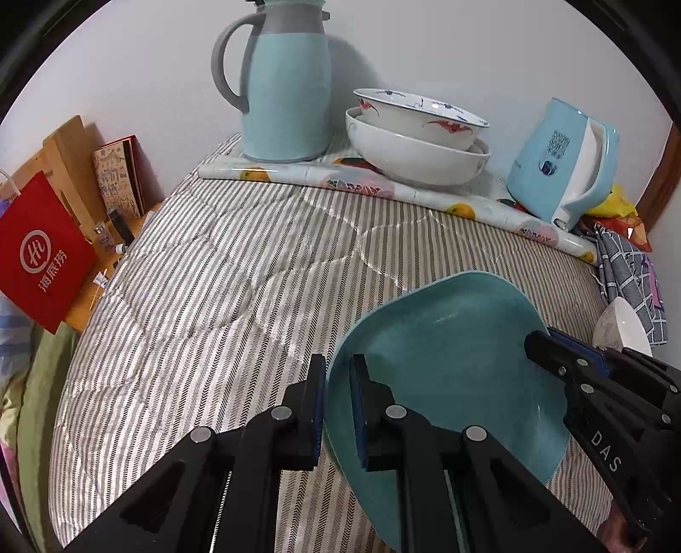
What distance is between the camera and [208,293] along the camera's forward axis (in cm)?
20.0

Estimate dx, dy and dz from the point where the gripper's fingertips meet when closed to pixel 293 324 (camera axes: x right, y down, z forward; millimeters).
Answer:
(-31, -13, 61)

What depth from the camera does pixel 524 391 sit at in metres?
0.121

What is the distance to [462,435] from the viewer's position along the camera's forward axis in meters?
0.065

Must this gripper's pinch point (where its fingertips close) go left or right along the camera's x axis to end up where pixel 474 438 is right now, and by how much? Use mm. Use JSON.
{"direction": "right", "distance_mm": 41}

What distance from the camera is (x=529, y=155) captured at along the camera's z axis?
10.59 inches

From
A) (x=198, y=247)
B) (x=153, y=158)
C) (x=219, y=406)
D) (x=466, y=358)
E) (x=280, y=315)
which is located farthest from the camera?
(x=153, y=158)

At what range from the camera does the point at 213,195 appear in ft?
0.888

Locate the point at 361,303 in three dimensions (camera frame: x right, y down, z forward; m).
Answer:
(0.020, 0.006, 0.206)

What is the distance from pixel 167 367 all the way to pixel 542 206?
1.586 feet

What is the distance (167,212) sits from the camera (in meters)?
0.255

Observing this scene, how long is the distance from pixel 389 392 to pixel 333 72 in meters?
0.440

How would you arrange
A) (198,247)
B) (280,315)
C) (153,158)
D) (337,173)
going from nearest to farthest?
(280,315) < (198,247) < (337,173) < (153,158)

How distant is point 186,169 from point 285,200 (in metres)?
0.384

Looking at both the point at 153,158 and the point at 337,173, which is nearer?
the point at 337,173

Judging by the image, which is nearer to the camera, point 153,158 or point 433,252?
point 433,252

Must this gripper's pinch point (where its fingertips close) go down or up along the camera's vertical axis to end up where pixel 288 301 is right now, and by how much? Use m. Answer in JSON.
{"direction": "up", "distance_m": 0.030}

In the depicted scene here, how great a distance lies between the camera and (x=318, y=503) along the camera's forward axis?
0.122 m

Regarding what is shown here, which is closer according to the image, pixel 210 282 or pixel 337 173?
pixel 210 282

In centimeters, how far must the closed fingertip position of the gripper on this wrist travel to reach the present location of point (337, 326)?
6.4

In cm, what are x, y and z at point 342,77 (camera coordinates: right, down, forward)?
(1.0, -34.4, 30.5)

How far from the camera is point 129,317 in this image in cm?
18.1

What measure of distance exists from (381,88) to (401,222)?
0.256 metres

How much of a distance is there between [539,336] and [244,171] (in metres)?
0.325

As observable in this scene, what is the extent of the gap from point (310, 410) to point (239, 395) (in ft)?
0.330

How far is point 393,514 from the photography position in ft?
0.296

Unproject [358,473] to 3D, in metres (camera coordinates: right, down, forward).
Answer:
(0.010, 0.080, 0.098)
